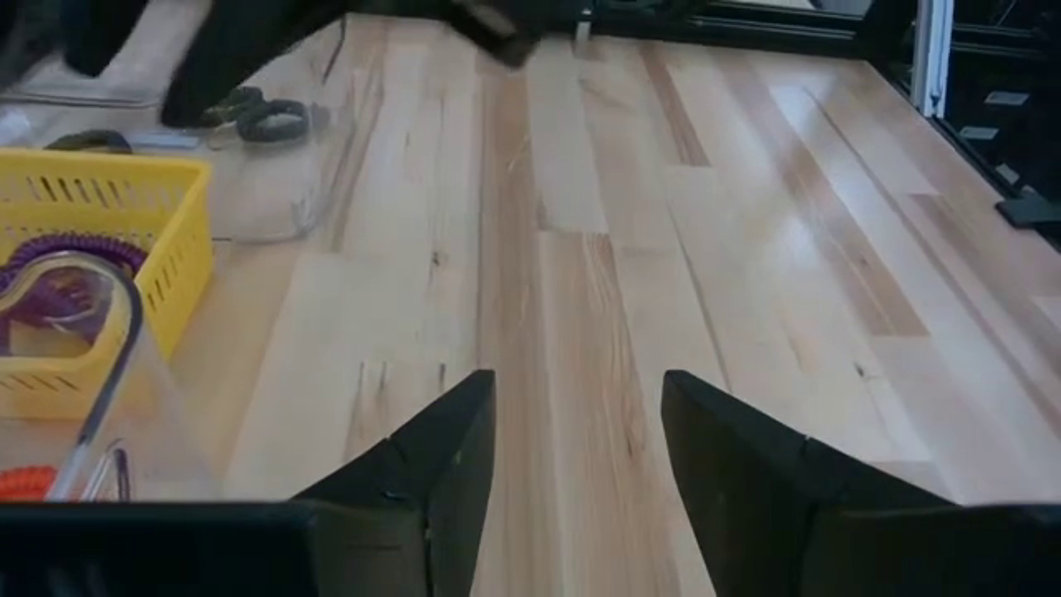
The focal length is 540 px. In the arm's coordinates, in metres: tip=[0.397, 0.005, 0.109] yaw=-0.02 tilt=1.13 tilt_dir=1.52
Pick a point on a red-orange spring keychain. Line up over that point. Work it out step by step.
Red-orange spring keychain: pixel (27, 481)
Where the gripper would land: (545, 591)
Gap right in the picture ≈ -0.192 m
Gap up in the picture ≈ 0.028 m
Picture right, in the arm's axes = (cos(yaw), sin(yaw)) = (cos(-0.02), sin(-0.02)) = (1.000, -0.020)
Picture up, in the arm's axes = (-sin(yaw), cos(yaw)) = (0.020, 1.000)
Move = gap right · picture right + gap up · picture up = -0.192 · (1.000, -0.020) + 0.028 · (0.020, 1.000) = (-0.191, 0.032) m
Target = tip + move = (0.397, 0.005) + (-0.191, 0.032) = (0.206, 0.037) m
Distance to move = √((-0.191)² + 0.032²) = 0.194 m
Lined up already (within 0.02 m)? 0.194 ≥ 0.02, so no
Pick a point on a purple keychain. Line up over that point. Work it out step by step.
Purple keychain: pixel (63, 304)
Where the gripper would land: (545, 591)
Gap right in the picture ≈ -0.218 m
Gap up in the picture ≈ 0.106 m
Picture right, in the arm's axes = (cos(yaw), sin(yaw)) = (cos(-0.02), sin(-0.02)) = (1.000, -0.020)
Picture up, in the arm's axes = (-sin(yaw), cos(yaw)) = (0.020, 1.000)
Move = gap right · picture right + gap up · picture up = -0.218 · (1.000, -0.020) + 0.106 · (0.020, 1.000) = (-0.216, 0.110) m
Target = tip + move = (0.397, 0.005) + (-0.216, 0.110) = (0.181, 0.115) m
Distance to move = √((-0.216)² + 0.110²) = 0.242 m
Lined up already (within 0.02 m)? 0.242 ≥ 0.02, so no
